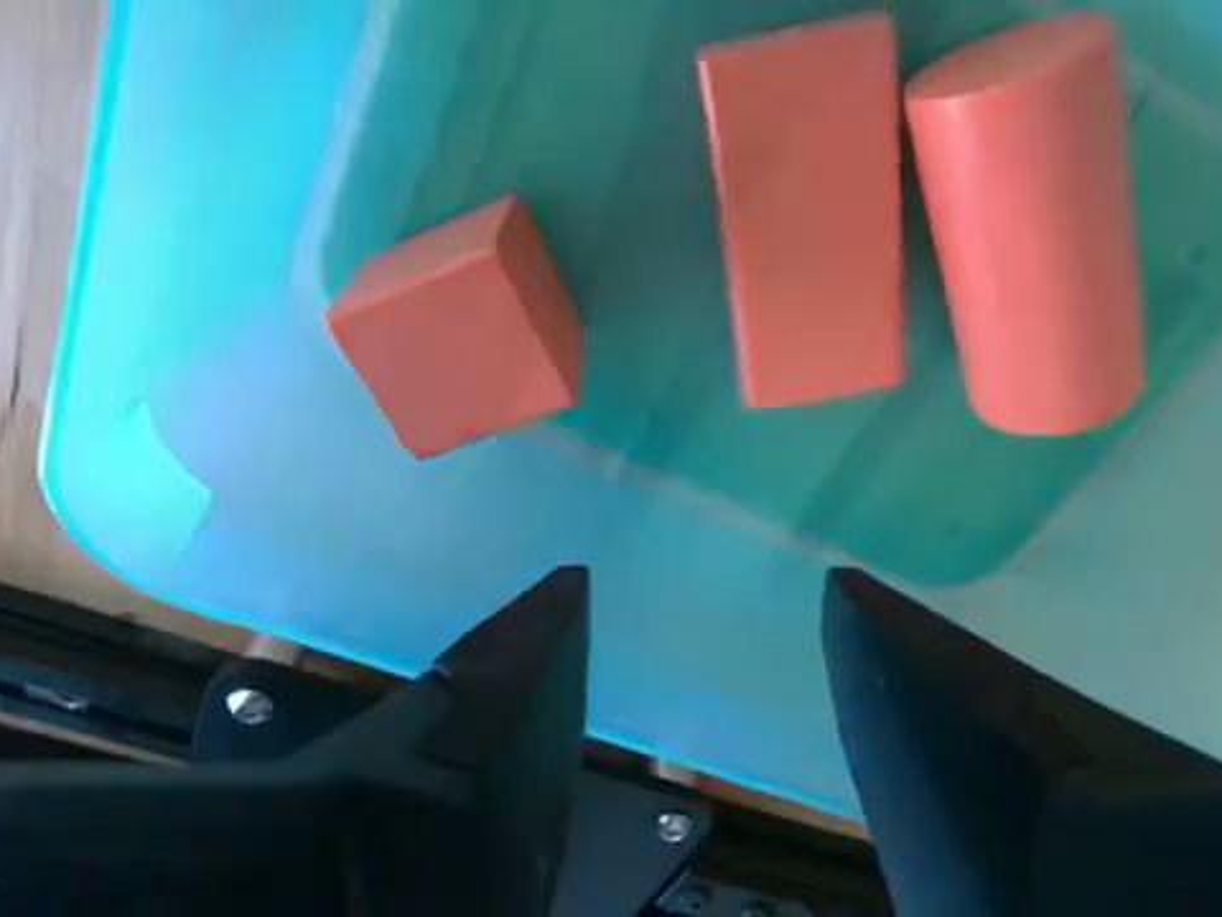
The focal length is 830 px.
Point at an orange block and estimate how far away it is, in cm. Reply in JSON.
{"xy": [454, 329], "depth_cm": 13.1}
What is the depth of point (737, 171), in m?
0.13
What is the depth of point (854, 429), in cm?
17.7
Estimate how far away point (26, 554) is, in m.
0.19
